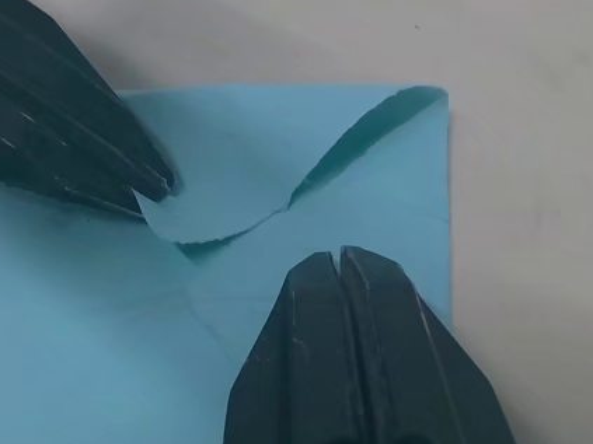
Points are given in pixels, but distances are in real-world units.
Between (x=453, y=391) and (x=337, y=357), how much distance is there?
0.014 m

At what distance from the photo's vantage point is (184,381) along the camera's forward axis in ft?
0.302

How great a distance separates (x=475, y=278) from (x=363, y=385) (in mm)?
43

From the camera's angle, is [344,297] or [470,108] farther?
[470,108]

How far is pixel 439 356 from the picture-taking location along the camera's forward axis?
6.7 cm

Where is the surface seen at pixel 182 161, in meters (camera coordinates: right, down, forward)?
(-0.024, -0.013, 0.113)

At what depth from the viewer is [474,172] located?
10.8cm

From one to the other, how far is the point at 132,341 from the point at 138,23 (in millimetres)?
91

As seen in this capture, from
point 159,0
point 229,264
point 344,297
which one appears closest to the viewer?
point 344,297

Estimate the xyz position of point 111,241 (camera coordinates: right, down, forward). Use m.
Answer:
(-0.037, 0.004, 0.109)

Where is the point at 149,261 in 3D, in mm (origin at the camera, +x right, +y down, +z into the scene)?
(-29, 8, 106)

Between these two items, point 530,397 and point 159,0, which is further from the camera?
point 159,0

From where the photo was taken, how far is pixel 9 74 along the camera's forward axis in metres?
0.096

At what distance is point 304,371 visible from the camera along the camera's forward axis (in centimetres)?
6.4

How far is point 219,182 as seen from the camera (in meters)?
0.110

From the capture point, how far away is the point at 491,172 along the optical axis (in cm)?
10.8

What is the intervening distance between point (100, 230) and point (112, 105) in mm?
25

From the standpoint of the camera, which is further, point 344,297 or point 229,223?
point 229,223

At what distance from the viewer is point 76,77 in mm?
100

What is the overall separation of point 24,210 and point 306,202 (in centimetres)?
6.0

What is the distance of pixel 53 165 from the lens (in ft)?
0.326

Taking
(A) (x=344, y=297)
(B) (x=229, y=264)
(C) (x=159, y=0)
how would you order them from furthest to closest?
(C) (x=159, y=0), (B) (x=229, y=264), (A) (x=344, y=297)

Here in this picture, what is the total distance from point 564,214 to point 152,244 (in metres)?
0.078
